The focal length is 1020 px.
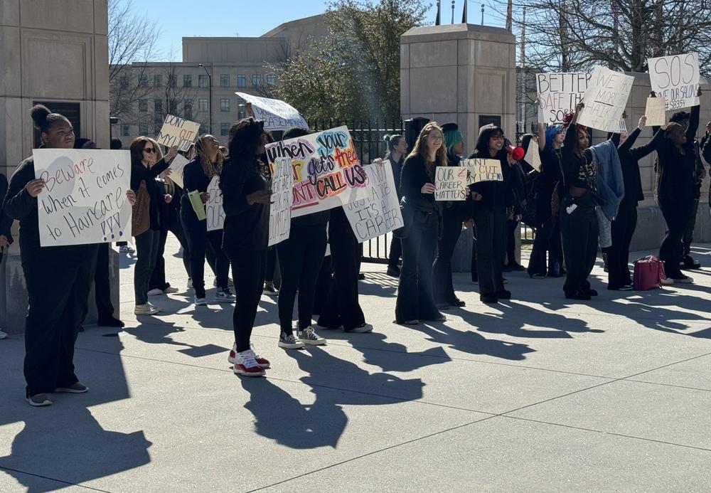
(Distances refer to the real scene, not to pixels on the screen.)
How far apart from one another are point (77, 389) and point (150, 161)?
386 cm

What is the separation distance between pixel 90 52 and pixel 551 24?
17.2 metres

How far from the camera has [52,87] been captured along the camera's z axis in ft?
31.7

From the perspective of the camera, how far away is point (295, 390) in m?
7.14

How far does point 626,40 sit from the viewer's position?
24.5 m

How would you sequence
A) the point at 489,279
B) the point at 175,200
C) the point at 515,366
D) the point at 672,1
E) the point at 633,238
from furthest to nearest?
1. the point at 672,1
2. the point at 633,238
3. the point at 175,200
4. the point at 489,279
5. the point at 515,366

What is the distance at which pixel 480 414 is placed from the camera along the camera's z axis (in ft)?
20.9

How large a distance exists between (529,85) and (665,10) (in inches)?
195

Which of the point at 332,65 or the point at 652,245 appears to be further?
the point at 332,65

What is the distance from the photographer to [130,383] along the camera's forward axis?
7.39 m

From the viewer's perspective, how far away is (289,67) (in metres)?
50.9

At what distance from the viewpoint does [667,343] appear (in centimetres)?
882

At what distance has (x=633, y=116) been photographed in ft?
57.2

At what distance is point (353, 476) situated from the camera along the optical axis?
5.14 m

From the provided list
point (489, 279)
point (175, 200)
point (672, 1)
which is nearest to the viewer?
point (489, 279)

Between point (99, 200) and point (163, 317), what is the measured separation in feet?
11.1

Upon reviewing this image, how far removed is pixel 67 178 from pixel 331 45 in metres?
41.7

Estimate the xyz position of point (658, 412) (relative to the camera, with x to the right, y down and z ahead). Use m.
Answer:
(1.88, 1.03, 6.34)

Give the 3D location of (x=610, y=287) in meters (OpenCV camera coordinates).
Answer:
(3.09, 0.50, 12.39)

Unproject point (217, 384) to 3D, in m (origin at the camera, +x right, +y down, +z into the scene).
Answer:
(-0.99, 0.99, 7.34)

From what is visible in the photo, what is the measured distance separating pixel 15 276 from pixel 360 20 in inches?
1529

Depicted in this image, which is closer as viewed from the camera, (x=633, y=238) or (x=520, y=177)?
(x=520, y=177)
